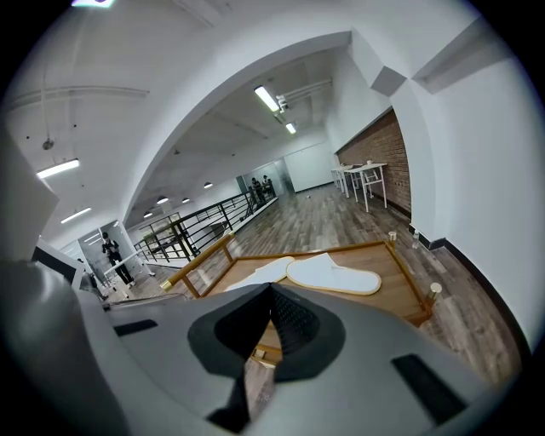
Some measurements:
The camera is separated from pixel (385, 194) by 174.9 centimeters.
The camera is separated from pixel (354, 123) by 193.8 centimeters.
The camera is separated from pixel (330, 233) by 183.4 centimeters.
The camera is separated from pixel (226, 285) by 46.1 centimeters.
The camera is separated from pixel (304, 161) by 535.7 centimeters.
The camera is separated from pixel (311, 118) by 438.9 centimeters.
